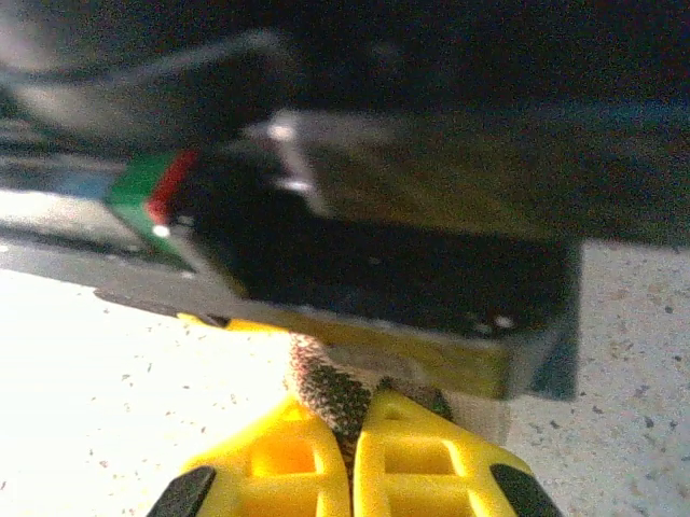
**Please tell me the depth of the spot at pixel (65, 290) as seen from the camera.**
183 mm.

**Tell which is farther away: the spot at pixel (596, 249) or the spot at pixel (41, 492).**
The spot at pixel (41, 492).

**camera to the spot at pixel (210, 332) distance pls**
152 mm.

